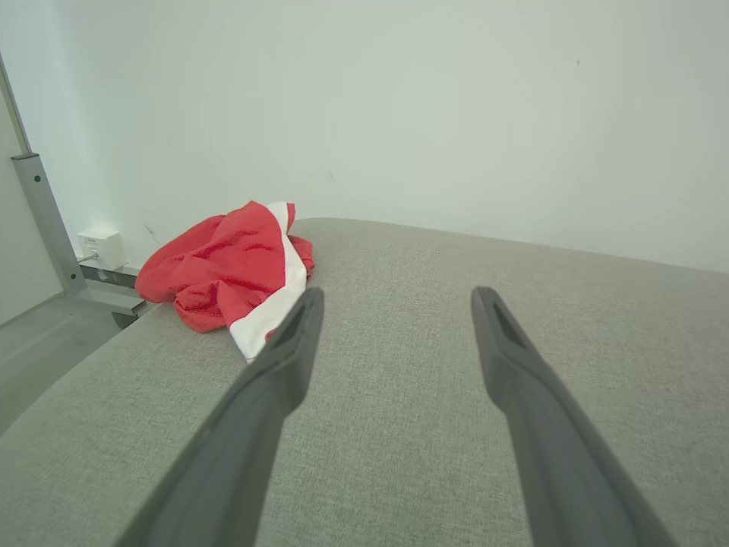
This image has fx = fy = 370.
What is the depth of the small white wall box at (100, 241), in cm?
89.0
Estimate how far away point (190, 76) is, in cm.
69.4
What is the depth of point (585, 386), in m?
0.272
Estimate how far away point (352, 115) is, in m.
0.665
